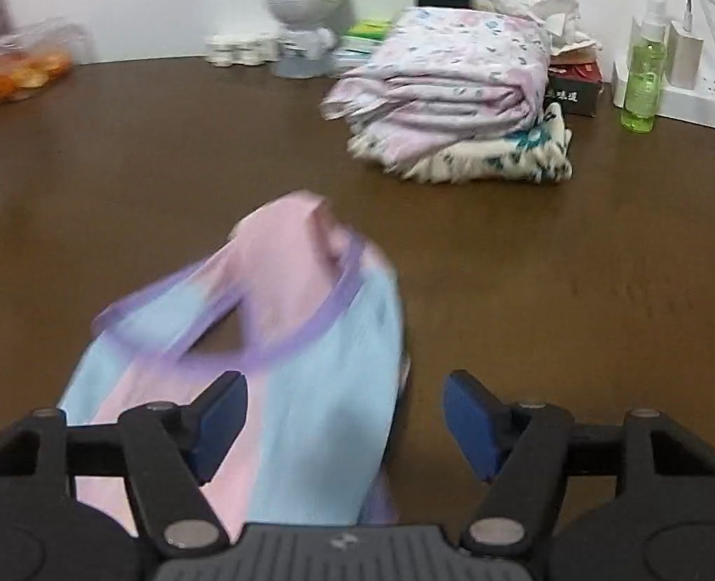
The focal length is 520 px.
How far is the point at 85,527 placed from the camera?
0.175 feet

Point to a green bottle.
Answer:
[645,75]

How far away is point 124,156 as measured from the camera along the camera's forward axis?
0.441 m

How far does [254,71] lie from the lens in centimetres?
55.0

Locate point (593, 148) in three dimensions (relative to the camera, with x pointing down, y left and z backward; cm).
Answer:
(-11.3, -19.3, -38.4)

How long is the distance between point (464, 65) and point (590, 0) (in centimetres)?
24.9

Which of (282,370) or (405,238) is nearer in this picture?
(282,370)

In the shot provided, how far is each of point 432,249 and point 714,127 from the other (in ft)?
1.101

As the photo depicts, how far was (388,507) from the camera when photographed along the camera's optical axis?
20.7 centimetres

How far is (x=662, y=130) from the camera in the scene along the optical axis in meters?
0.401

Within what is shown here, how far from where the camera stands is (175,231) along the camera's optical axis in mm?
352

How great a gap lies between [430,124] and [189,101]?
12.15 inches

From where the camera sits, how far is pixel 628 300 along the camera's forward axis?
27.1cm

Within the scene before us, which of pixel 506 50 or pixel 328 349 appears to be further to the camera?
pixel 506 50

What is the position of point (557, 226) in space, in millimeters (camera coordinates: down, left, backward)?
(-40, -130, -320)

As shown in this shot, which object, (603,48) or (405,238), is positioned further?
(603,48)

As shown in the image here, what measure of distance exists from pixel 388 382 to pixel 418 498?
5.7 cm

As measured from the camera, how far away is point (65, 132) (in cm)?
50.4
